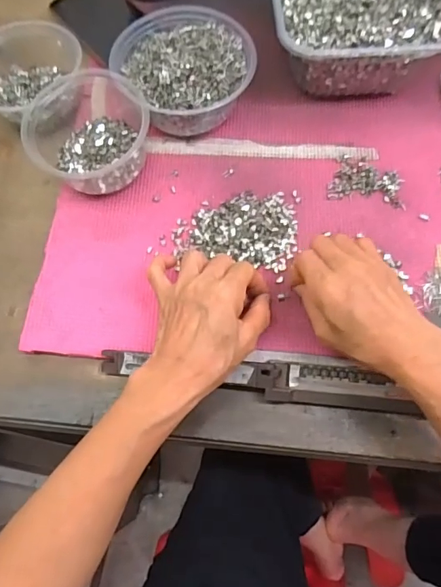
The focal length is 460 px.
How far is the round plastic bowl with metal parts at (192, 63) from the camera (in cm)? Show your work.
Edge pixels: (146, 14), (226, 119)
Real span: about 13.5 cm
Span in the image = sqrt((226 - 146)^2 + (119 - 14)^2) = 132 px
Depth = focal length * real span / span in the image = 460 * 13.5 / 132 = 47.0 cm
